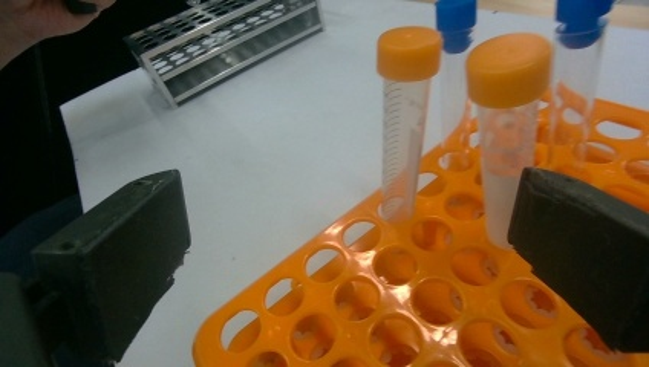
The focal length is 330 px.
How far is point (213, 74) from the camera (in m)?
0.425
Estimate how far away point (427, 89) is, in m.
0.115
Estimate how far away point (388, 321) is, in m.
0.129
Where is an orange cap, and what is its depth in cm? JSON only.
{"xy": [409, 48], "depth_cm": 10.3}
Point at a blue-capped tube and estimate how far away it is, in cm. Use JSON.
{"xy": [452, 19], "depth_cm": 13.1}
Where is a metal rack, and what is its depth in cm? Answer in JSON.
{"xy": [210, 42], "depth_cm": 41.6}
